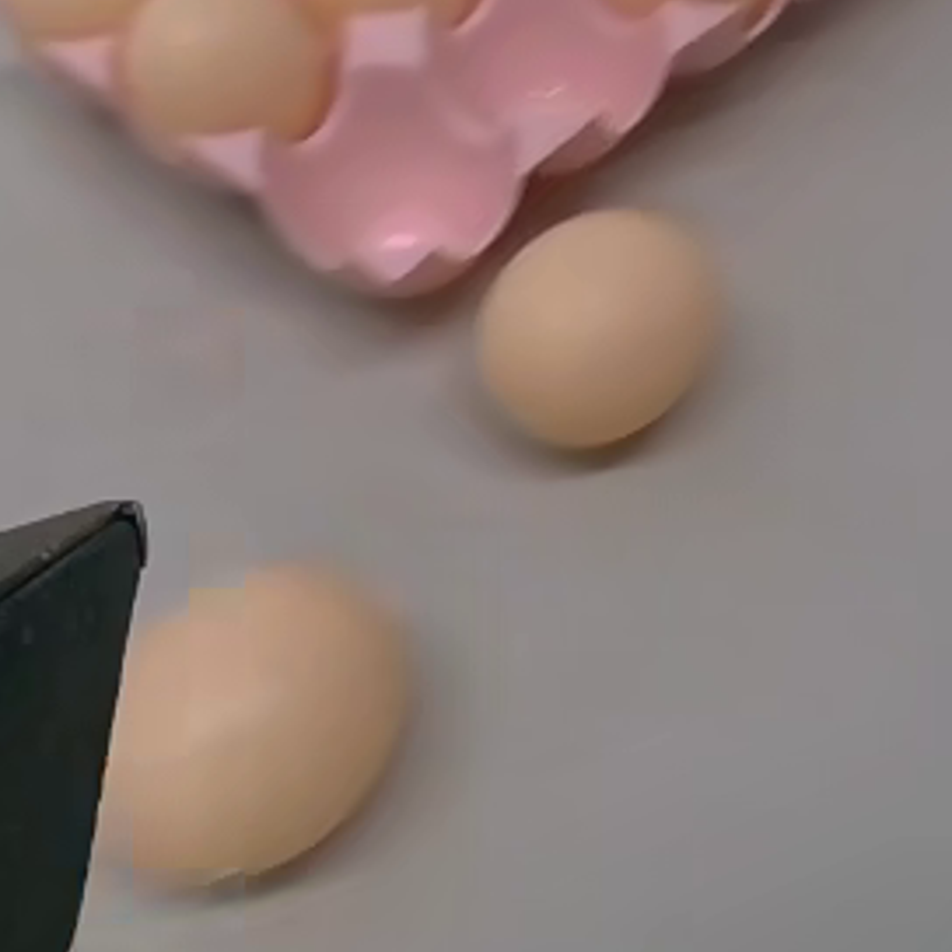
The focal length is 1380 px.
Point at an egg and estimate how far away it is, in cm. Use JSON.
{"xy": [264, 712], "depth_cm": 18.0}
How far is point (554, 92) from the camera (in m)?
0.289
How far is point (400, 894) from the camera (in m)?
0.196
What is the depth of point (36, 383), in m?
0.258
